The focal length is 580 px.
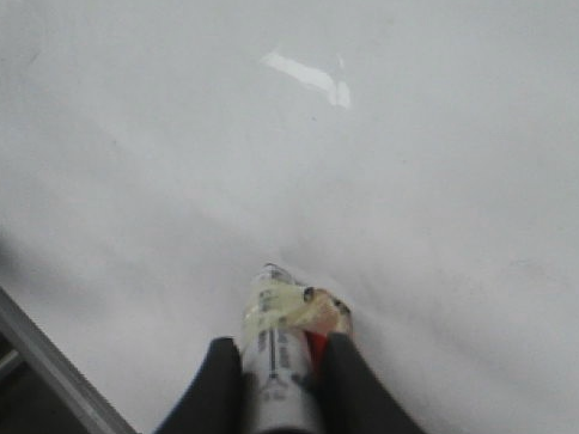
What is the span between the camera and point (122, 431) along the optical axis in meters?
0.278

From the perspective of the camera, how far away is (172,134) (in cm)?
24.4

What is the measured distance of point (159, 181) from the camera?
0.251 m

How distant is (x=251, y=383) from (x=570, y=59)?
0.406 feet

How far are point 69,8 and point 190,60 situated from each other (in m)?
0.079

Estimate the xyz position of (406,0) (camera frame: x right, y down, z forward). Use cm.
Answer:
(3.6, -6.7, 18.4)

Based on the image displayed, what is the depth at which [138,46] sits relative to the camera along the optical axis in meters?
0.250

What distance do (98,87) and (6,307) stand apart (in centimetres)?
14.2

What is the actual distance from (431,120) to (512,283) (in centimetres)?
5.5

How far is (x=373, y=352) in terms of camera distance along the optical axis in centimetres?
20.3

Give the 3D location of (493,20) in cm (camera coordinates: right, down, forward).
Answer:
(5.8, -5.6, 17.0)

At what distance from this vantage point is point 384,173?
0.637 feet

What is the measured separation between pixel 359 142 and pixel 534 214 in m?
0.060

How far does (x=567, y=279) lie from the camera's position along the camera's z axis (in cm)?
16.7

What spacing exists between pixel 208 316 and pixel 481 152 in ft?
0.421

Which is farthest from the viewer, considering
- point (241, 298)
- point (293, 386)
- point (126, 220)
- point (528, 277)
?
point (126, 220)

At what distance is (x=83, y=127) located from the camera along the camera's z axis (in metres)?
0.275

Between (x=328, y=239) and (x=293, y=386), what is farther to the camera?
(x=328, y=239)

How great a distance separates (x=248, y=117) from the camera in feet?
0.729

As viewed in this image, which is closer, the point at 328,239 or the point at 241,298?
the point at 328,239

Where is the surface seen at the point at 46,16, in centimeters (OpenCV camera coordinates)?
(-11.6, -9.6, 28.2)

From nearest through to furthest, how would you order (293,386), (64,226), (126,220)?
(293,386)
(126,220)
(64,226)

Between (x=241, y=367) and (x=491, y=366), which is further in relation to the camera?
(x=491, y=366)
